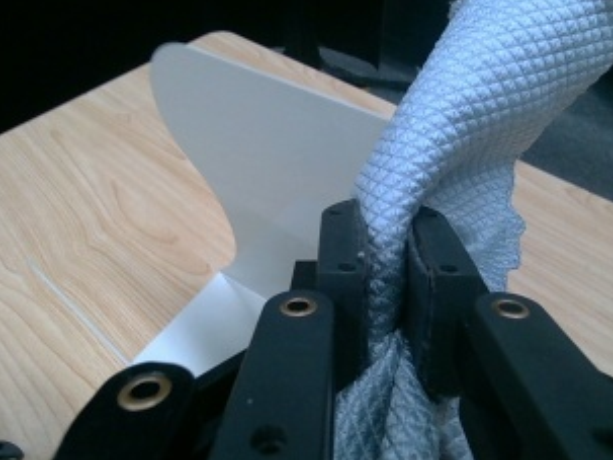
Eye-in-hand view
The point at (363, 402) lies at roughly 0.082 metres from the camera.
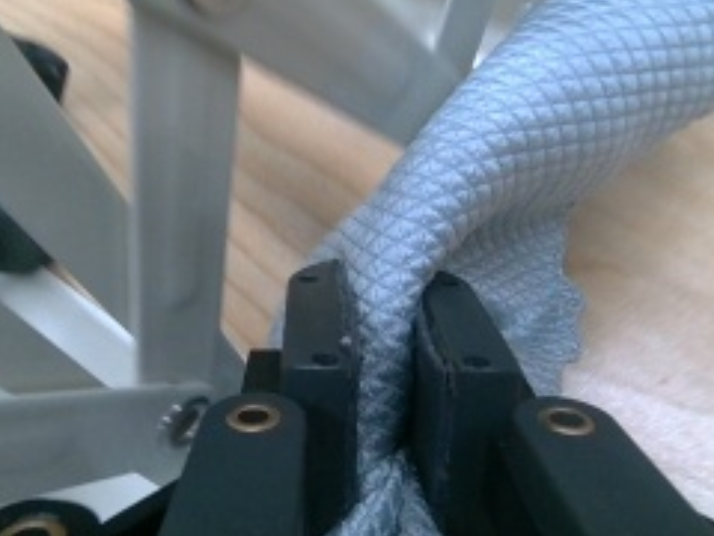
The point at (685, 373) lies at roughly 0.127 metres from the camera.
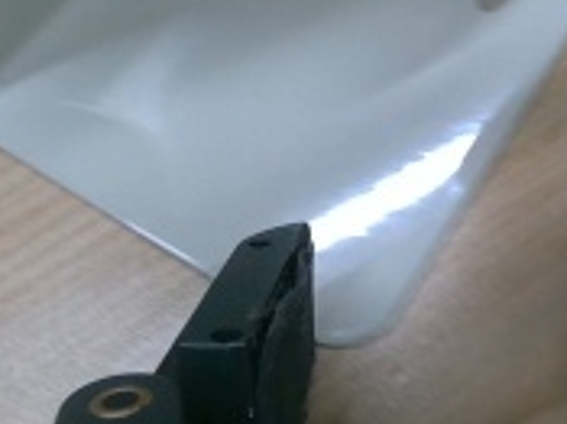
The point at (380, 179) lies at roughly 0.118 metres from the camera.
